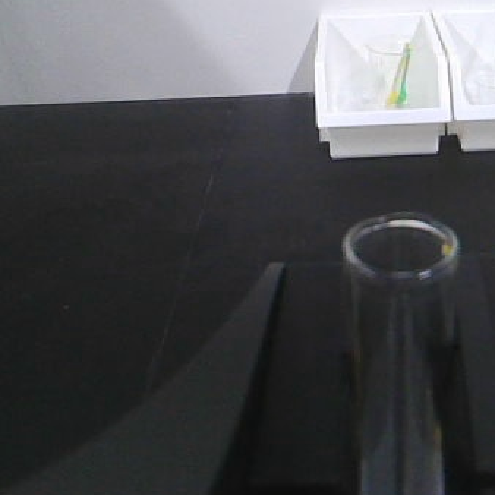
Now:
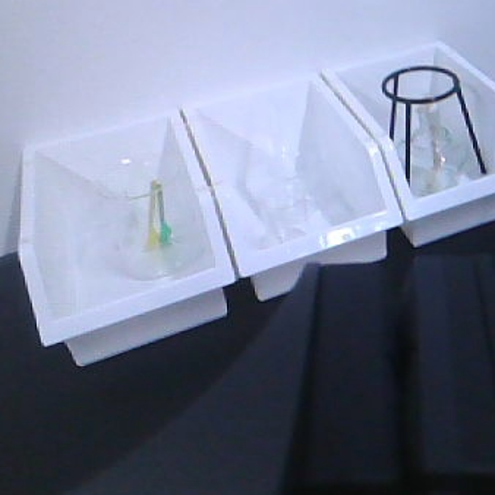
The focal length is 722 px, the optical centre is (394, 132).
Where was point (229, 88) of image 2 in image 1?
[470, 3]
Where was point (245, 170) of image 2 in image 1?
[467, 71]
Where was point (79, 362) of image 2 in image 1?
[333, 155]
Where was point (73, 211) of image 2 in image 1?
[342, 67]
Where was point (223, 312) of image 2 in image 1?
[435, 150]
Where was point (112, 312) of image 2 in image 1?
[364, 118]
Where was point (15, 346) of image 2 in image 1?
[290, 140]
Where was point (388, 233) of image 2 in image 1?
out of view
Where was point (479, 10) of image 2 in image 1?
out of view
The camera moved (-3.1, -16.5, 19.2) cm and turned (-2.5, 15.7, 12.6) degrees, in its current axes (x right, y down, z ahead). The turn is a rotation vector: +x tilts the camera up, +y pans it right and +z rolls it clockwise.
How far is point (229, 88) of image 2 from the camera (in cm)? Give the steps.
Match in image 1: (470, 3)
Lens distortion: small
Corrected for the turn = (470, 3) rotated by (2.5, -15.7, -12.6) degrees = (238, -24)
Parallax in y = -24 − 88 = -112 px
Pixels from centre = -24 − 132 = -156 px
Depth = (focal length × move down − pixels from centre × move ahead) ÷ parallax = (722 × (-16.5) − (-156) × 19.2) ÷ (-112) = (-11913 − (-2995.2)) ÷ (-112) = -8917.8 ÷ (-112) = 79.6 cm
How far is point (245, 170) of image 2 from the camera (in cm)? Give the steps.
Match in image 1: (467, 71)
Lens distortion: small
Corrected for the turn = (467, 71) rotated by (2.5, -15.7, -12.6) degrees = (250, 46)
Parallax in y = 46 − 170 = -124 px
Pixels from centre = 46 − 132 = -86 px
Depth = (focal length × move down − pixels from centre × move ahead) ÷ parallax = (722 × (-16.5) − (-86) × 19.2) ÷ (-124) = (-11913 − (-1651.2)) ÷ (-124) = -10261.8 ÷ (-124) = 82.8 cm
